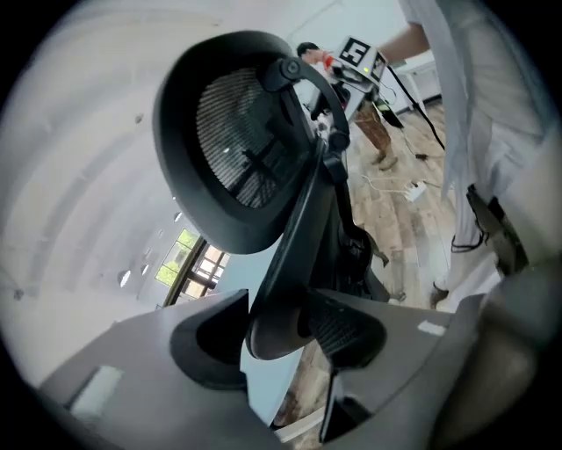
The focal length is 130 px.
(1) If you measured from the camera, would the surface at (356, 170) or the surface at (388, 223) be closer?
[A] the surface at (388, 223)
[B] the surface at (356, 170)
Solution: [A]
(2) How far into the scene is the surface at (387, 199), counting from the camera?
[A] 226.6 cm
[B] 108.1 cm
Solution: [B]
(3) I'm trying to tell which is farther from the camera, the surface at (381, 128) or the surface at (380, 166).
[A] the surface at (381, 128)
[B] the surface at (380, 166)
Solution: [B]
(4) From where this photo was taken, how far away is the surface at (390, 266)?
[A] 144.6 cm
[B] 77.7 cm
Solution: [B]
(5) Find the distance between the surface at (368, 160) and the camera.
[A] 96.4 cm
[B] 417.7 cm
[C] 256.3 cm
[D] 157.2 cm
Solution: [D]
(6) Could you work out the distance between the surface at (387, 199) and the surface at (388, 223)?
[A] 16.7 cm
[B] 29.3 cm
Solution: [B]
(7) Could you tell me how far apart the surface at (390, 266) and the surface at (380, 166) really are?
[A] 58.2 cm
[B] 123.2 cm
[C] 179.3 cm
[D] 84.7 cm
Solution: [B]
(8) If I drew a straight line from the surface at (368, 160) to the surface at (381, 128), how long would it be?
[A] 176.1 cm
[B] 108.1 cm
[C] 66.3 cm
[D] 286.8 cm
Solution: [C]
